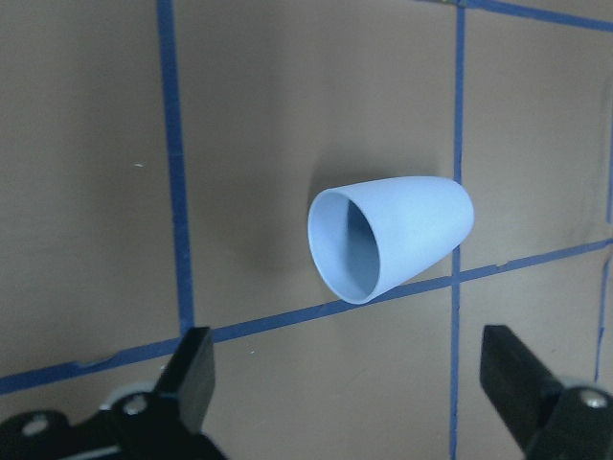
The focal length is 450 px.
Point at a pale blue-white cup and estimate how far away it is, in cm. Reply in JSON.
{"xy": [377, 232], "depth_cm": 27.0}
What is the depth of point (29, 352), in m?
0.25
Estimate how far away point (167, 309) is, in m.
0.29
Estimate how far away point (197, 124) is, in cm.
28.4
